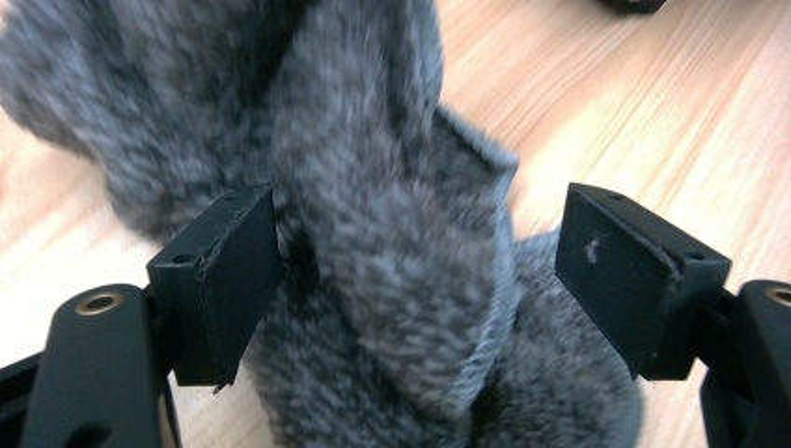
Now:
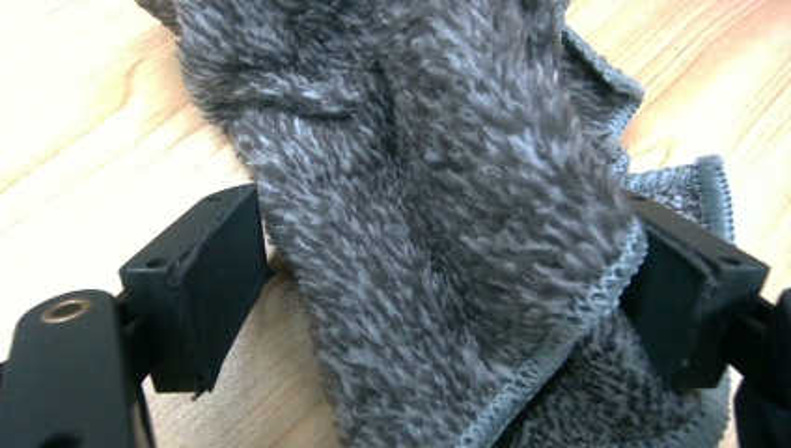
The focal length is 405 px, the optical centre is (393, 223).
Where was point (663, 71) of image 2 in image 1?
[509, 136]
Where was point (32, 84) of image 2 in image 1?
out of view
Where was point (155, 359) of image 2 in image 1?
on the gripper
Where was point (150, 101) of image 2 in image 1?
[20, 204]
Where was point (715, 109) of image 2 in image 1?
[551, 169]
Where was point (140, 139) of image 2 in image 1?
[11, 245]
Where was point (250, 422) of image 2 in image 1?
out of view
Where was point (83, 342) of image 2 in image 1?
on the gripper
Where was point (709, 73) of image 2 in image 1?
[549, 135]
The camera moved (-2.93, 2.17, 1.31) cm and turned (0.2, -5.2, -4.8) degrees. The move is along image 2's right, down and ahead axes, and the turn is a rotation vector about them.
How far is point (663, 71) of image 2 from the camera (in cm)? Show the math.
Match in image 1: (509, 136)
Lens distortion: small
Without the rotation = (509, 136) rotated by (-0.2, 5.2, 4.8) degrees = (557, 147)
Disparity in x = 557 - 663 = -106 px
Pixels from centre = 557 - 393 = 164 px
Depth = (focal length * move right - pixels from centre * move ahead) / disparity = (405 * (-2.93) - 164 * 1.31) / (-106) = (-1186.65 - 214.84) / (-106) = -1401.49 / (-106) = 13.2 cm
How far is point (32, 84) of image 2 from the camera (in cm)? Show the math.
Match in image 1: out of view, so can't triangulate
Depth by eye: about 12.1 cm
